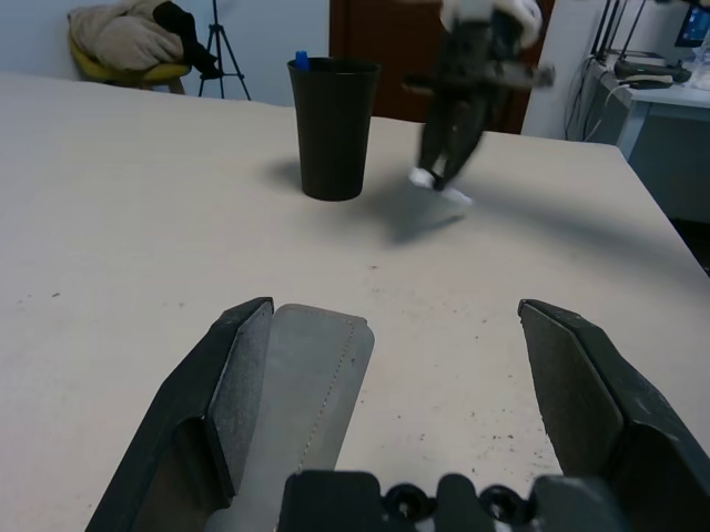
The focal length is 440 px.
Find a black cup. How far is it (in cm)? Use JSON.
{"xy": [334, 93], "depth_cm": 34.6}
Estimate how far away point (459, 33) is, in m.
0.298
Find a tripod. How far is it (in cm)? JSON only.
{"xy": [217, 33], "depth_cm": 196.5}
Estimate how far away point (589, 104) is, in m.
1.691
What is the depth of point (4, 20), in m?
1.271
